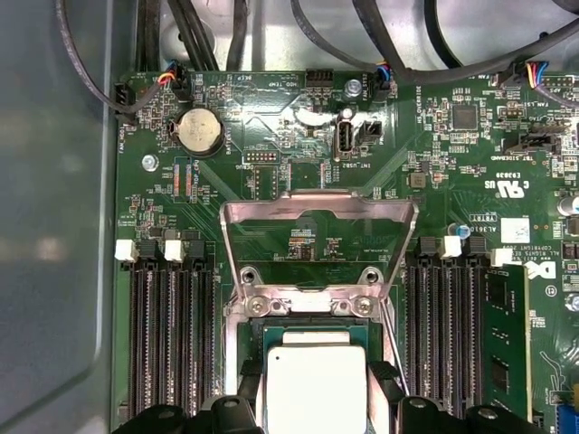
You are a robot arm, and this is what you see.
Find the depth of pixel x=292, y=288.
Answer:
about 15.8cm
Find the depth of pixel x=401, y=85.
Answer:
about 16.7cm
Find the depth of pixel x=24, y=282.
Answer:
about 11.3cm
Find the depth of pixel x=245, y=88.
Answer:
about 16.8cm
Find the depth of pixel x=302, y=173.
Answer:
about 16.6cm
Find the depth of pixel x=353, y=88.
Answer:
about 16.6cm
